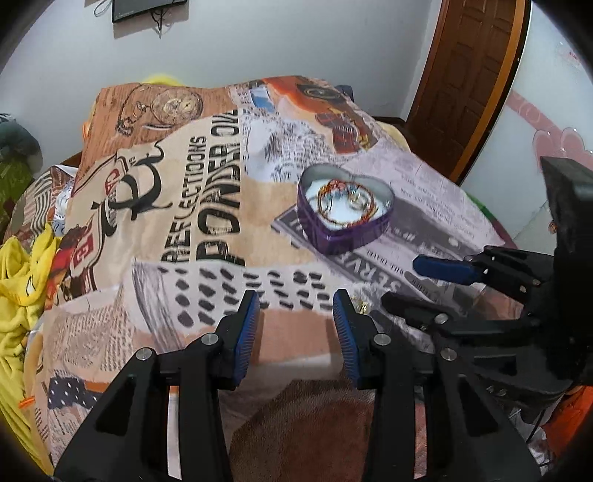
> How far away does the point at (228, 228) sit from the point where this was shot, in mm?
195 millimeters
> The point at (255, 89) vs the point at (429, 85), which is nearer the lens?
The point at (255, 89)
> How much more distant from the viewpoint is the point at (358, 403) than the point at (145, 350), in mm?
41 millimeters
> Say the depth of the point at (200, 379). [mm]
56 millimeters
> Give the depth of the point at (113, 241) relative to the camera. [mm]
160 millimeters
